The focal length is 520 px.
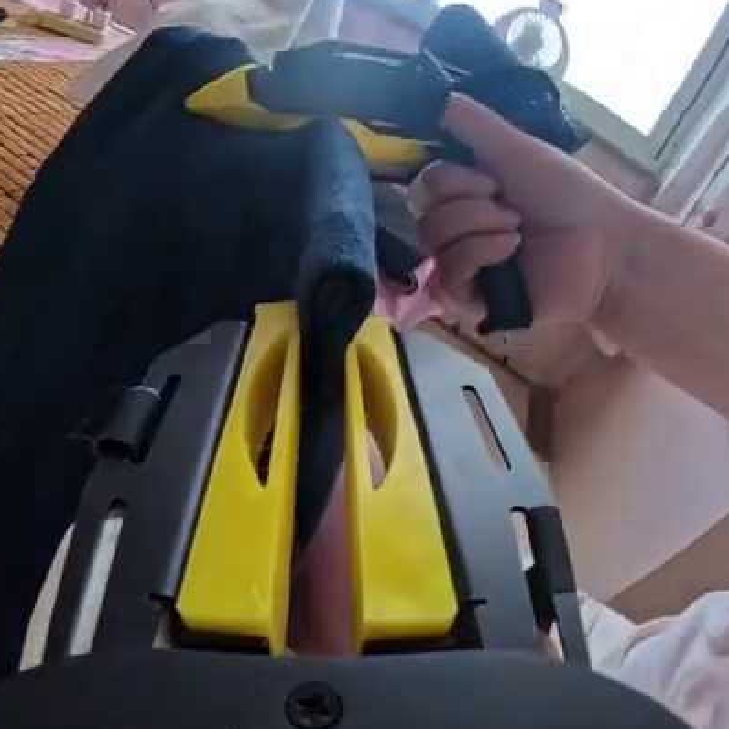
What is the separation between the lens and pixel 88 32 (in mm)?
1066

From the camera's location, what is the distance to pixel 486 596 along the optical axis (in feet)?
0.221

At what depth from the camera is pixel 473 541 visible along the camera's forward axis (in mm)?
74

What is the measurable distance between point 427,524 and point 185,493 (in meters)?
0.037

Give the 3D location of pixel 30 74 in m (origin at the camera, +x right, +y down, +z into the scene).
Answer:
(-0.670, -0.565, 0.787)

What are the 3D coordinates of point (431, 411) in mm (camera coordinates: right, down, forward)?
(12, 9, 95)

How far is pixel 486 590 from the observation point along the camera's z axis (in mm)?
68

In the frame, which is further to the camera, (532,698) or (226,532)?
(226,532)

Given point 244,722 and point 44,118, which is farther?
point 44,118

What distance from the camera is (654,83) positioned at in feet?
4.911

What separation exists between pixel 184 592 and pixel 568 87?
1.935 m

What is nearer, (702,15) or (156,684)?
(156,684)

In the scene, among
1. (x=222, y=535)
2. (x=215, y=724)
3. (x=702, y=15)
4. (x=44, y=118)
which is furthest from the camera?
(x=702, y=15)

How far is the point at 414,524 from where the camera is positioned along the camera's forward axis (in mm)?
77

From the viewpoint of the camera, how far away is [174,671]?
5.2cm

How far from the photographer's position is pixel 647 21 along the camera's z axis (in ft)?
4.597

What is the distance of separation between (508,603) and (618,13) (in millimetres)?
2044

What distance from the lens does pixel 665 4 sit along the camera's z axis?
1.352 m

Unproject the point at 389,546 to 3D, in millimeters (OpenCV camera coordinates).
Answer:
(4, 27, 74)

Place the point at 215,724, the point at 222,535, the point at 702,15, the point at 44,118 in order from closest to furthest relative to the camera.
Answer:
the point at 215,724
the point at 222,535
the point at 44,118
the point at 702,15

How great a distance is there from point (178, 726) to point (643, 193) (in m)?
1.911

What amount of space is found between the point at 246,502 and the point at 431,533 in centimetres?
2.8
